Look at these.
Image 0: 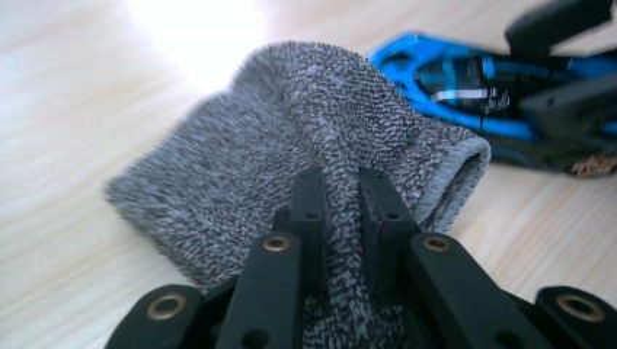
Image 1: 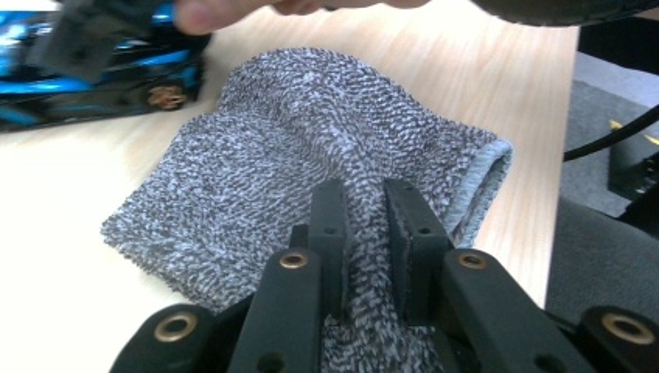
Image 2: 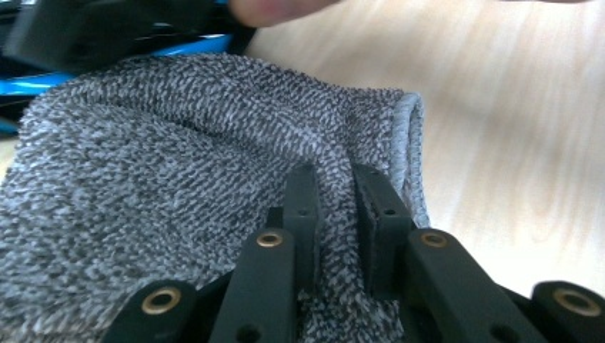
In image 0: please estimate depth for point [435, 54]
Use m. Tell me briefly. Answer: 0.166 m, roughly.
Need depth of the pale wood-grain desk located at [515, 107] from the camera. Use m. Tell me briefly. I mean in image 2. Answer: It's about 0.162 m away.
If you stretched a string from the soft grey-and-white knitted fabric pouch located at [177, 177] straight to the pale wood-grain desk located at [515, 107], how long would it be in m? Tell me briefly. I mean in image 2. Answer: Close to 0.170 m.
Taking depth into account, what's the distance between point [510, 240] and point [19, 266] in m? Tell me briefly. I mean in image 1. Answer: I get 0.233 m.
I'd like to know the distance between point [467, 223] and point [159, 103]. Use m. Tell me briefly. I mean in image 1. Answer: It's about 0.171 m.
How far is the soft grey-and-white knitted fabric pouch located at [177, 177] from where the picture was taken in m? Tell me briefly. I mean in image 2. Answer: 0.092 m.
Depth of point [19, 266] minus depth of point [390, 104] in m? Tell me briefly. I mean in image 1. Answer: That's about 0.031 m.
